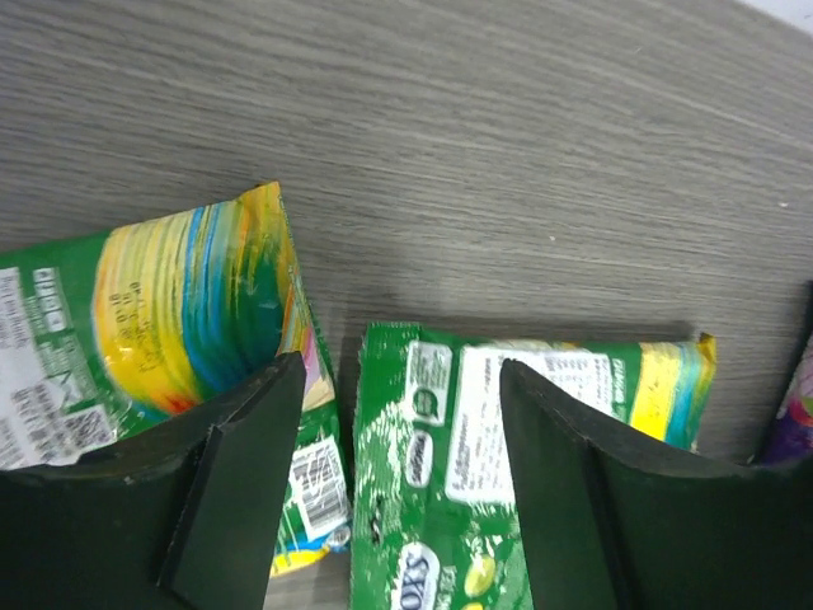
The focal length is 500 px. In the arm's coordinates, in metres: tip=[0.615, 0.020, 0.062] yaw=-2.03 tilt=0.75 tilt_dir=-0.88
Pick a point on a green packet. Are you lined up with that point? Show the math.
Green packet: at (436, 545)
Spot straight below the gripper: (384, 350)
Error right in the image ≈ 0.018 m
Error up in the image ≈ -0.075 m
Image right, in the arm's axes = (cos(yaw), sin(yaw)) = (cos(-2.03), sin(-2.03)) = (-0.443, -0.896)
Image up, in the arm's axes = (-sin(yaw), cos(yaw)) = (0.896, -0.443)
Move = error right × image right + error up × image up = 0.018 × (-0.443, -0.896) + (-0.075) × (0.896, -0.443) = (-0.075, 0.017) m
Target = tip + move = (0.615, 0.020) + (-0.075, 0.017) = (0.540, 0.037) m
Length of the move = √((-0.075)² + 0.017²) = 0.077 m
Lined up (within 0.02 m)? 0.077 ≥ 0.02, so no
